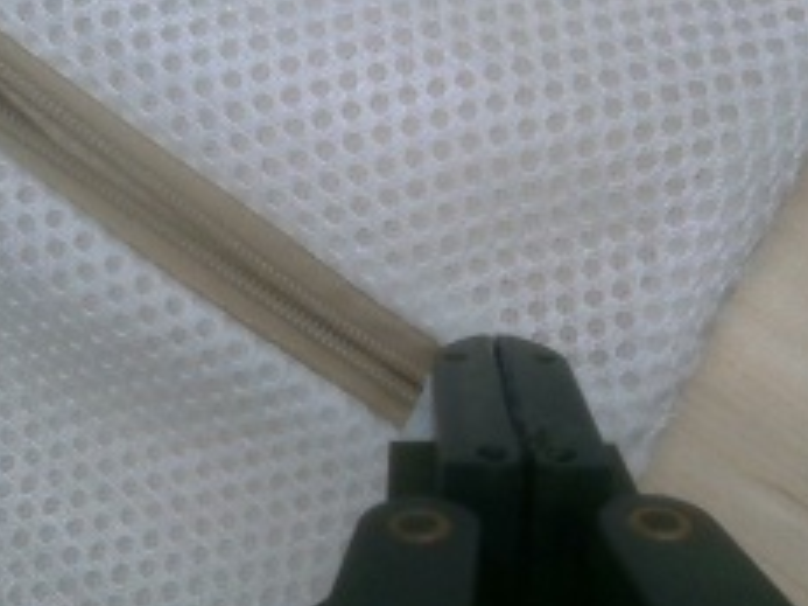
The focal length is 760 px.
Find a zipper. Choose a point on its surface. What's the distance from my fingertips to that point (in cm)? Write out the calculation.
Where the fingertips would meet: pixel (481, 408), depth ~ 11.2 cm
Zipper: pixel (155, 194), depth ~ 9.9 cm
Forward = object depth - fingertip depth = 9.9 - 11.2 = -1.3 cm
Right of the fingertips ~ -4.4 cm
Down from the fingertips ~ -2.9 cm
Total distance = sqrt(forward**2 + right**2 + down**2) = sqrt((-1.3)**2 + (-4.4)**2 + (-2.9)**2) = 5.4 cm
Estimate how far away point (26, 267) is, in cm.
9.7
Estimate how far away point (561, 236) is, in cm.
9.5
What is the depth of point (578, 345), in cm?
9.3
